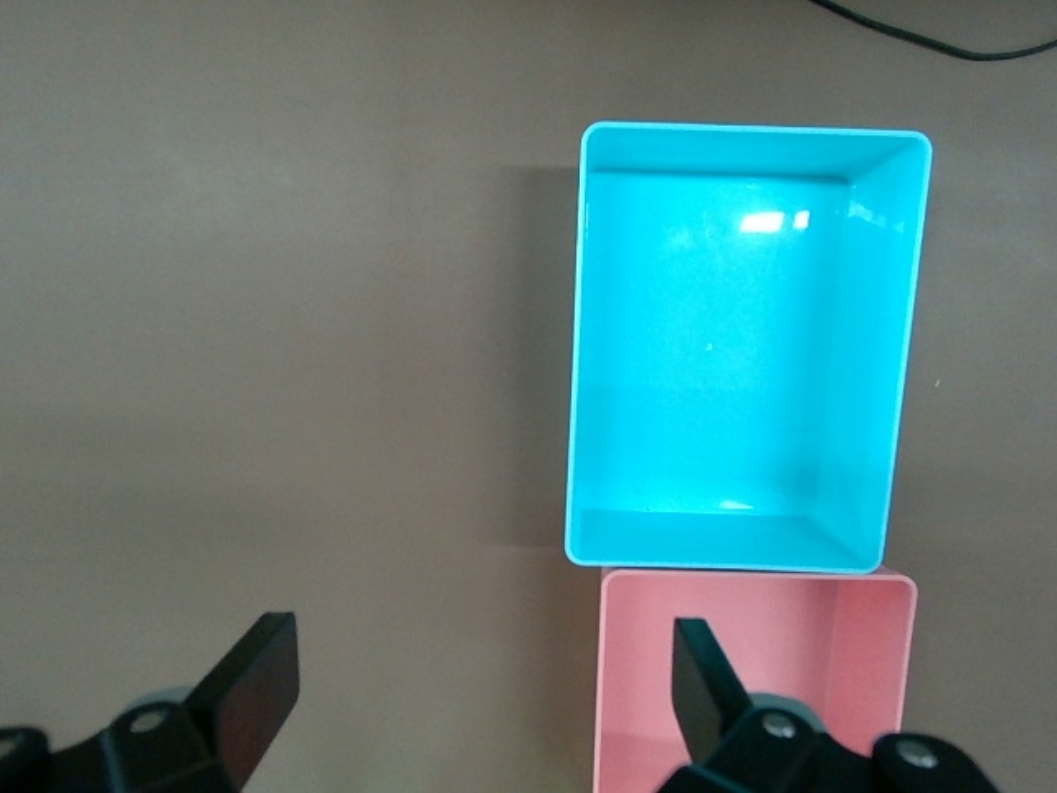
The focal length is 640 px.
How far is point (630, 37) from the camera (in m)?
0.523
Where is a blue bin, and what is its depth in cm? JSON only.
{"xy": [747, 255], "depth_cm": 54.8}
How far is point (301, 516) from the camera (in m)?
0.591
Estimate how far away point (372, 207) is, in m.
0.548
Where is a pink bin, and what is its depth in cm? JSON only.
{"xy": [816, 640], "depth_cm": 59.5}
